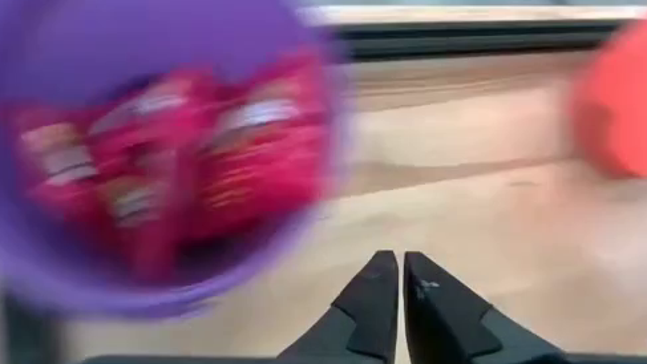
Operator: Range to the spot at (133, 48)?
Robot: Depth: 8.2 inches.
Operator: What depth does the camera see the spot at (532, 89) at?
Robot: I'd estimate 13.4 inches.
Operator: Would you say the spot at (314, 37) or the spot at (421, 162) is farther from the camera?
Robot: I think the spot at (421, 162).
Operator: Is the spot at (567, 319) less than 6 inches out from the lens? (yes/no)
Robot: No.
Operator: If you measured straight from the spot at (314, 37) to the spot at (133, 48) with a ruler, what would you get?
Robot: The distance is about 3.4 inches.
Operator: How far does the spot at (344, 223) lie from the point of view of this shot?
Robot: 11.1 inches, roughly.
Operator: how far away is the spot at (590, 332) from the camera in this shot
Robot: Roughly 11.9 inches.
